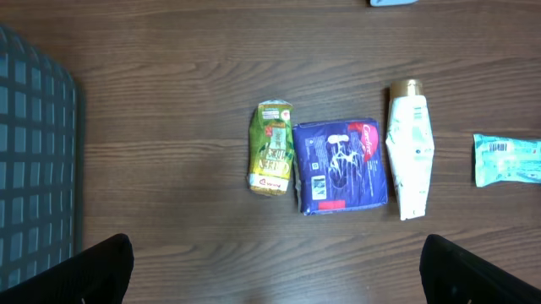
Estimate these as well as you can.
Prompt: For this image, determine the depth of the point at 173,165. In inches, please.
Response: It's about 16.7 in away.

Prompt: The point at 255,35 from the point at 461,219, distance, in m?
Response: Estimated: 0.449 m.

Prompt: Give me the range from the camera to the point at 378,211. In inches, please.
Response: About 17.3 in.

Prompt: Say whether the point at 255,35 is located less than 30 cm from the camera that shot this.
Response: No

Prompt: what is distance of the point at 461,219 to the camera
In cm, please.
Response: Roughly 44.5 cm.

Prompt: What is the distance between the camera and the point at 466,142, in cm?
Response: Somewhere near 45.1 cm.

